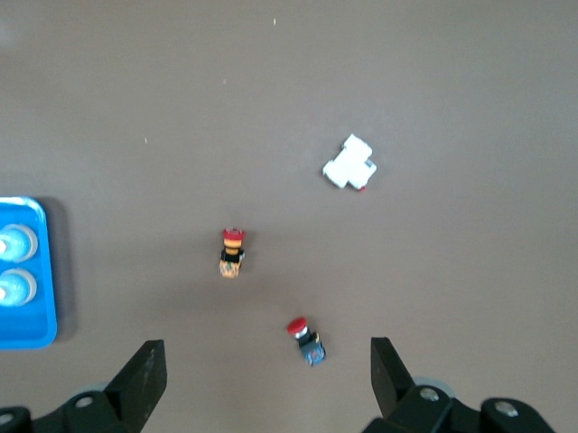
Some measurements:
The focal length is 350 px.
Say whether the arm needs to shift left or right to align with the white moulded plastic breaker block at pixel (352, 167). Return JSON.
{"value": "right"}

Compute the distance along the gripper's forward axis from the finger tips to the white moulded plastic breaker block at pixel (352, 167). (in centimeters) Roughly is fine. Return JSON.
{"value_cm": 41}

